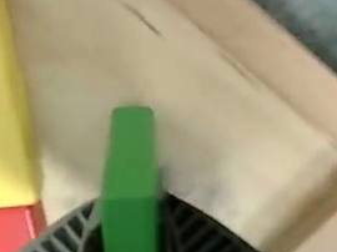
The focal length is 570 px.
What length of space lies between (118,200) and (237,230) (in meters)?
0.041

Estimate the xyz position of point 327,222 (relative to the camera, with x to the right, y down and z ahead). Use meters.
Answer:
(0.034, 0.021, 0.121)

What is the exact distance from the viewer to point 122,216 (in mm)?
100

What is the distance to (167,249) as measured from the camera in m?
0.109

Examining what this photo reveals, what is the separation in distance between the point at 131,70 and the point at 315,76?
35mm

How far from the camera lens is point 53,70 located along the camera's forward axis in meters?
0.113

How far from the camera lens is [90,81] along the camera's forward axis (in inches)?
4.49

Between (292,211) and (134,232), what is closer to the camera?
(134,232)

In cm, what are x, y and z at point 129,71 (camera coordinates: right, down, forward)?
(-0.8, -1.1, 11.3)

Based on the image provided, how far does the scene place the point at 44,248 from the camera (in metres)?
0.102

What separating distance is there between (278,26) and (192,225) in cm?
4.1

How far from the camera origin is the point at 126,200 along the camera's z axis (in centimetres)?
9.9

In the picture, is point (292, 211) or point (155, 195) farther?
point (292, 211)

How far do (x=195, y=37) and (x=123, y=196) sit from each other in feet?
0.109

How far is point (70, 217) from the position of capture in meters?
0.110

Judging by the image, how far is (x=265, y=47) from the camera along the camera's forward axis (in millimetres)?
106
